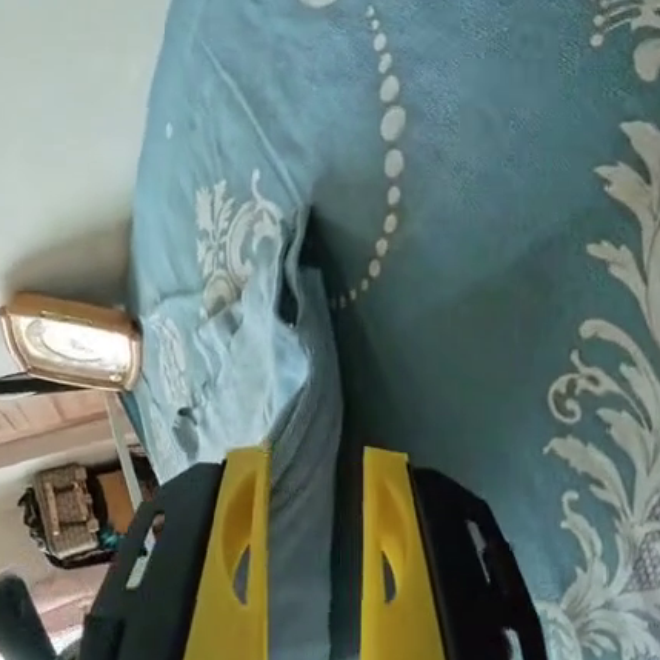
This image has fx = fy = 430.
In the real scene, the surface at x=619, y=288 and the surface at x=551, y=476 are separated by 0.116 m, point to point.
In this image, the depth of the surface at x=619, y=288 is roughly 0.197 m.
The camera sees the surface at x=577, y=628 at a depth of 0.204 m.
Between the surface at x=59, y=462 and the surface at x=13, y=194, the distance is 2.994 m.
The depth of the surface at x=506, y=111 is 0.244 m.
